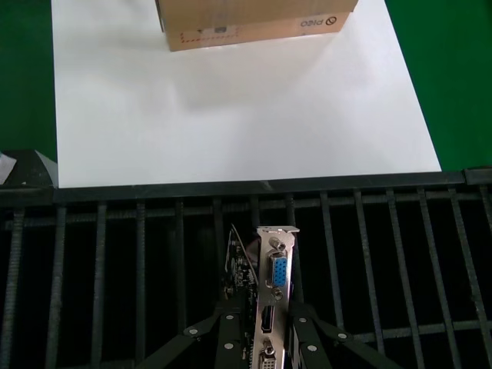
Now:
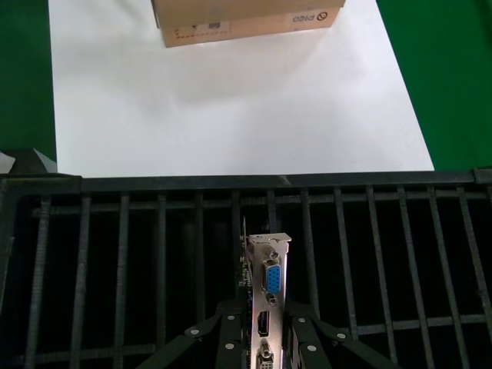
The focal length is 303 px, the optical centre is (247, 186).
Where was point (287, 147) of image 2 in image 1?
[293, 153]
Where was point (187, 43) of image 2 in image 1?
[193, 47]
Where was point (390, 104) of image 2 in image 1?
[399, 111]
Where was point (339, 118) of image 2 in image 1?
[346, 124]
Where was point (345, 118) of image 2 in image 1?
[352, 125]
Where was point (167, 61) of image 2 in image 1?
[172, 65]
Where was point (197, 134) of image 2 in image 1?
[201, 140]
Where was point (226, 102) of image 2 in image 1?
[231, 107]
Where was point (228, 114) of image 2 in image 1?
[233, 120]
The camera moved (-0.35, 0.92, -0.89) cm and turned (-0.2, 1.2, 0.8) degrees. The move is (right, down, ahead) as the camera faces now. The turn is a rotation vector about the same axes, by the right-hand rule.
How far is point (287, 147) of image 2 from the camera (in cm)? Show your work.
Match in image 1: (293, 153)
Lens distortion: small
Without the rotation = (293, 153) rotated by (0.2, -1.2, -0.8) degrees = (286, 151)
Disparity in y = 151 − 147 = 4 px, too small to triangulate
Depth ≈ 49.9 cm
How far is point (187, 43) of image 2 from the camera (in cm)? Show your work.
Match in image 1: (193, 47)
Lens distortion: small
Without the rotation = (193, 47) rotated by (0.2, -1.2, -0.8) degrees = (184, 46)
Disparity in x = 184 − 187 = -3 px, too small to triangulate
Depth ≈ 52.1 cm
